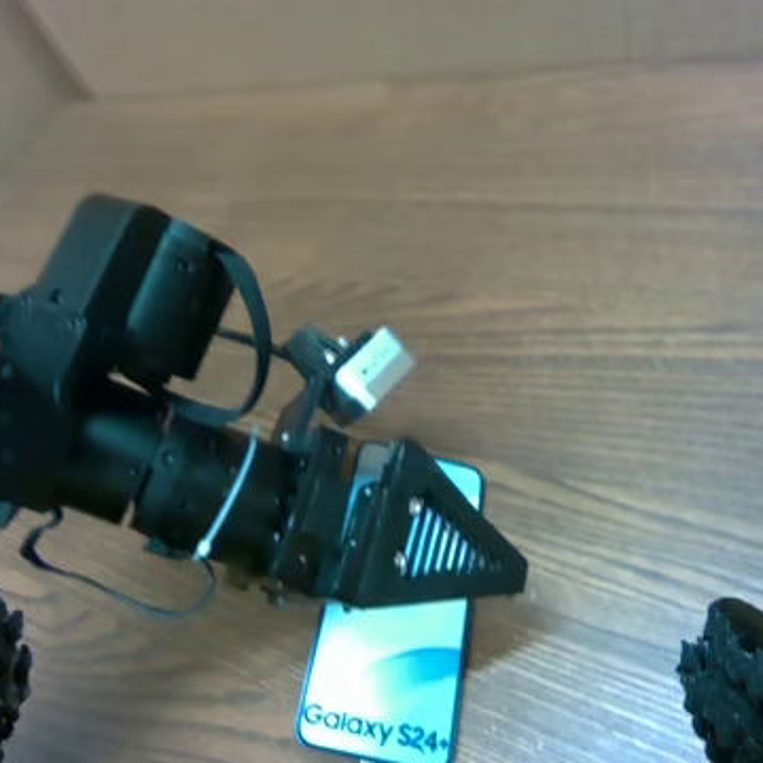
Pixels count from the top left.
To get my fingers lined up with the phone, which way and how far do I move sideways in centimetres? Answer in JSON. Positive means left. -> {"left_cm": -1.0}
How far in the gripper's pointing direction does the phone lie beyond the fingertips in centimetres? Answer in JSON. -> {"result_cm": 18.9}
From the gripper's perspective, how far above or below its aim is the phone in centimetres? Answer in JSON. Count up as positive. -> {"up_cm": -20.0}
